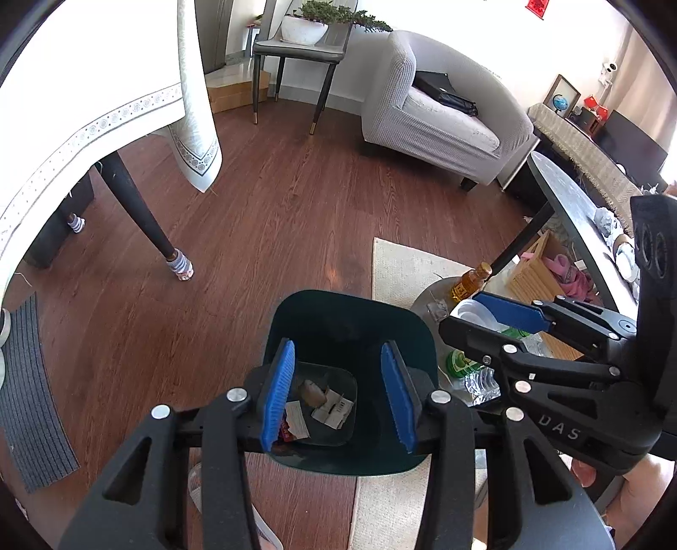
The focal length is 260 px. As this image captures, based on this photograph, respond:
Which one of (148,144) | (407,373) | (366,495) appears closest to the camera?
(407,373)

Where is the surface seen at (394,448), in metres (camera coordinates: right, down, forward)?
(0.087, 0.252, 0.325)

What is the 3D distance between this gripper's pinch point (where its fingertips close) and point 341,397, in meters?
0.437

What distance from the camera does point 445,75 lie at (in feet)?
3.284

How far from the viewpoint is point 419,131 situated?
0.895 meters

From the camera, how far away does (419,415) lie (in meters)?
0.072

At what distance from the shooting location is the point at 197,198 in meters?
0.742

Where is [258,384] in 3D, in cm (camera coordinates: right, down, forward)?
(-2.9, 3.8, 8.7)

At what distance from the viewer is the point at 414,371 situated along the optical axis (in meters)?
0.095

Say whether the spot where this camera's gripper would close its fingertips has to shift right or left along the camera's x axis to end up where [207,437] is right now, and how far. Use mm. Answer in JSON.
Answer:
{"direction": "left", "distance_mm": 35}

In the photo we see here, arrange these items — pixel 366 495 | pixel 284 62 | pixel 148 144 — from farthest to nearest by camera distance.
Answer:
pixel 284 62 > pixel 148 144 > pixel 366 495

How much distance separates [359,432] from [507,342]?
46.6 centimetres

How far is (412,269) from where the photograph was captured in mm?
792

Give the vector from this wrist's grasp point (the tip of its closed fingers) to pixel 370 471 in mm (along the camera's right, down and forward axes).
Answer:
(39, 184, 106)

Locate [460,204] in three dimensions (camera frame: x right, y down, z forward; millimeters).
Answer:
(596, -365, 1107)

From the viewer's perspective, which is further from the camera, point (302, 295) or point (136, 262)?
point (136, 262)

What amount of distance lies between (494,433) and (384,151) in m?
1.336

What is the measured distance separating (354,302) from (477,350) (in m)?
0.244

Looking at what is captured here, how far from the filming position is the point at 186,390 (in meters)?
0.458

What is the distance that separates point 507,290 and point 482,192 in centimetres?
120.3

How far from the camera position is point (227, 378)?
19.64 inches

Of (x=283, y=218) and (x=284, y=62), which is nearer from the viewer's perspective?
(x=283, y=218)

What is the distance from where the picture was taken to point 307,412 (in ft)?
1.603

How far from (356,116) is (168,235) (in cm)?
131.2

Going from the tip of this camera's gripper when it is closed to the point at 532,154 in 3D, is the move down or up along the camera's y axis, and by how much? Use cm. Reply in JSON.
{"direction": "up", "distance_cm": 21.2}

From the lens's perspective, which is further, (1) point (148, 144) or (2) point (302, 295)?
(1) point (148, 144)

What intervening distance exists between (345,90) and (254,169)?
2.982 feet
